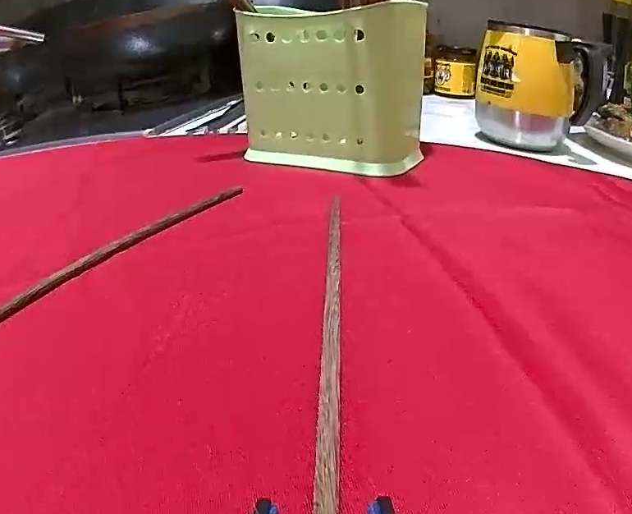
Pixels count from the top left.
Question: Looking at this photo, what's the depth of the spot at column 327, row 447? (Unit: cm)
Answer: The depth is 14.3 centimetres.

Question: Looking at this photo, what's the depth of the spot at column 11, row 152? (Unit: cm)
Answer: The depth is 63.1 centimetres.

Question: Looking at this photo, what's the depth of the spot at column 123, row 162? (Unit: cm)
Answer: The depth is 46.5 centimetres.

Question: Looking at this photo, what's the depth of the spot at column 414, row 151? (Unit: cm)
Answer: The depth is 40.5 centimetres.

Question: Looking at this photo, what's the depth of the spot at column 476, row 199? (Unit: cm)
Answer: The depth is 33.5 centimetres.

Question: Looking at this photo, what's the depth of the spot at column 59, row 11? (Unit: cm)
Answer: The depth is 95.0 centimetres.

